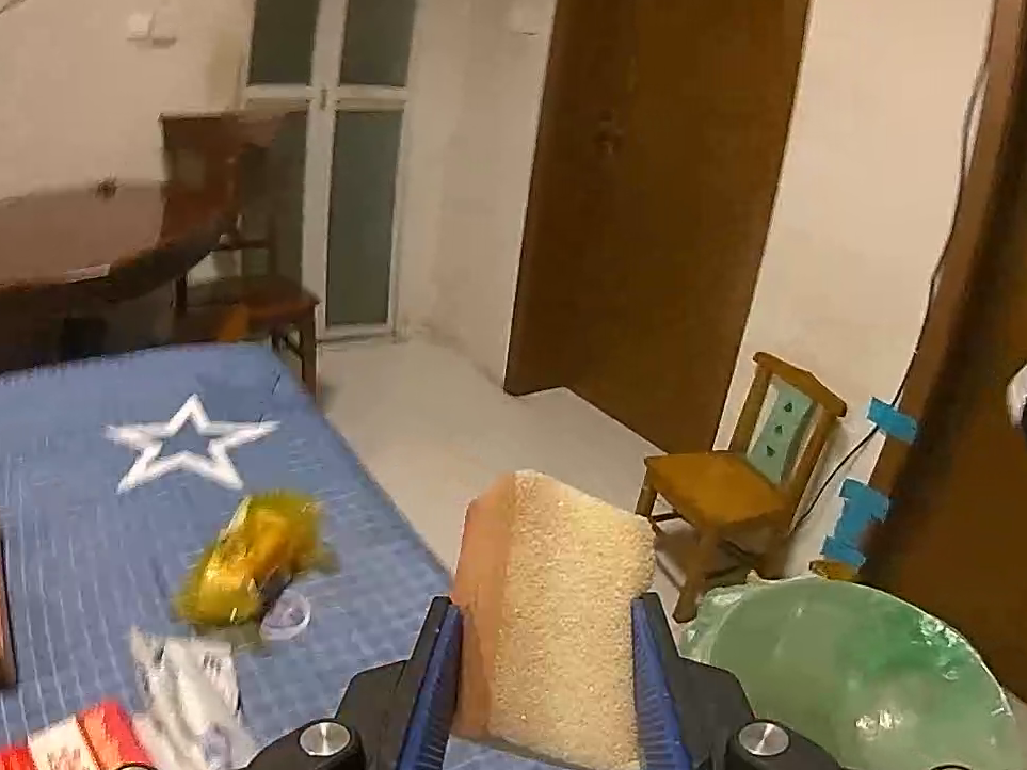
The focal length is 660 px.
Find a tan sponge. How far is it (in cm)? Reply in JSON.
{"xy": [562, 637], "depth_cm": 10.4}
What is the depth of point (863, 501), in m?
1.222
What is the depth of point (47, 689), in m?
0.246
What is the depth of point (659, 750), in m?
0.084
